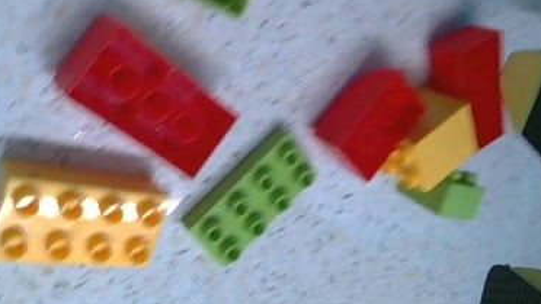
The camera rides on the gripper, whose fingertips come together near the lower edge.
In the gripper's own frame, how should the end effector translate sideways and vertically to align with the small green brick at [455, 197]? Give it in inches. 4.6 inches to the right, 4.5 inches down
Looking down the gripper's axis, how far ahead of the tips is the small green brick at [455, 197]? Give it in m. Around 0.172 metres
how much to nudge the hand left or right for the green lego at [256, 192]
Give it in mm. 10 millimetres to the right
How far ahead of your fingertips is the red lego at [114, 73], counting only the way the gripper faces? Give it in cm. Around 10.7 centimetres
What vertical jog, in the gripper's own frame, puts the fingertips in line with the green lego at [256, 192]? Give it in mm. 87 millimetres down
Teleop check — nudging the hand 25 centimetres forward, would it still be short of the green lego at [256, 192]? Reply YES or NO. NO
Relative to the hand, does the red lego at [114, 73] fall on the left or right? Left
